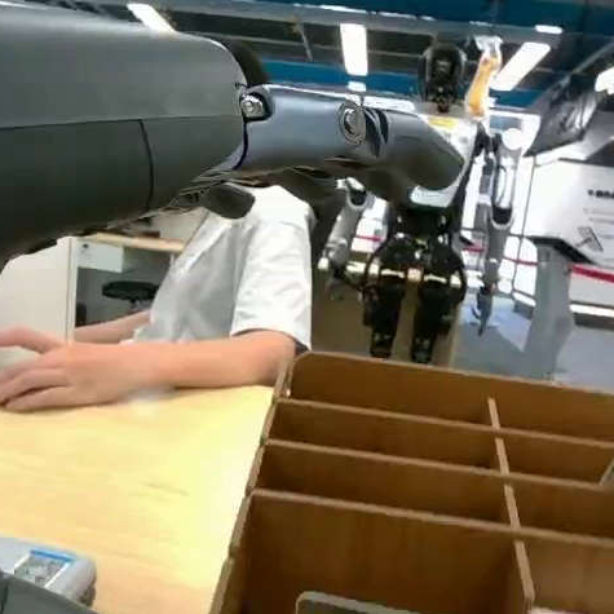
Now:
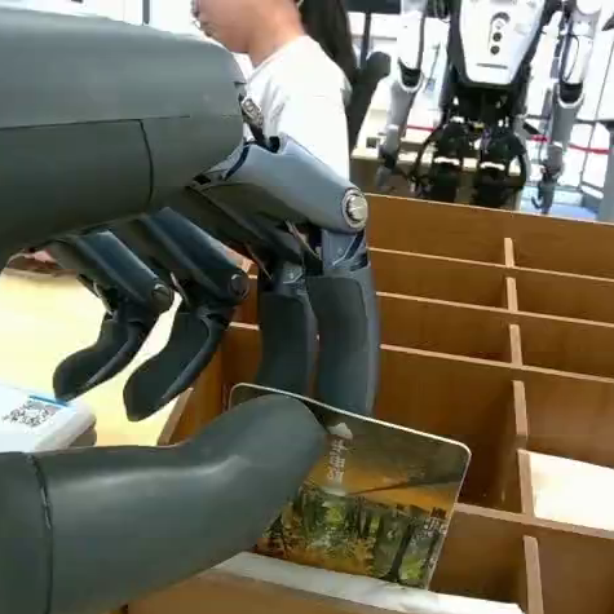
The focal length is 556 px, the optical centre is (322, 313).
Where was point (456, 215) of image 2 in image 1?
[443, 378]
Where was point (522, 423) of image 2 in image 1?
[528, 586]
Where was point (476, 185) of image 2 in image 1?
[420, 296]
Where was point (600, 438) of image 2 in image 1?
[590, 594]
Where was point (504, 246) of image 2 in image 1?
[489, 407]
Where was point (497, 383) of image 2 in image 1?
[497, 542]
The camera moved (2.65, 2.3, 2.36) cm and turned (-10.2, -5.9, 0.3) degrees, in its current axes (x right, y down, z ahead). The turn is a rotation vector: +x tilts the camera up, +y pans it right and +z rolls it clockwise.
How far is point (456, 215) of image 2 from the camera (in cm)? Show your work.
Match in image 1: (443, 378)
Lens distortion: small
Corrected for the turn = (443, 378) rotated by (10.2, 5.9, -0.3) degrees = (504, 278)
Shift in y = 278 - 215 = 63 px
Pixels from centre = 278 - 313 = -35 px
Depth = (focal length · move down - pixels from centre · move ahead) / shift = (556 · 2.3 - (-35) · 2.36) / 63 = (1278.8 - (-82.6)) / 63 = 1361.4 / 63 = 21.6 cm
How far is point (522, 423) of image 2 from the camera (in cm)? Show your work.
Match in image 1: (528, 586)
Lens distortion: small
Corrected for the turn = (528, 586) rotated by (10.2, 5.9, -0.3) degrees = (580, 479)
Shift in x = 580 - 522 = 58 px
Pixels from centre = 580 - 322 = 258 px
Depth = (focal length · move right - pixels from centre · move ahead) / shift = (556 · 2.65 - 258 · 2.36) / 58 = (1473.4 - 608.88) / 58 = 864.52 / 58 = 14.9 cm
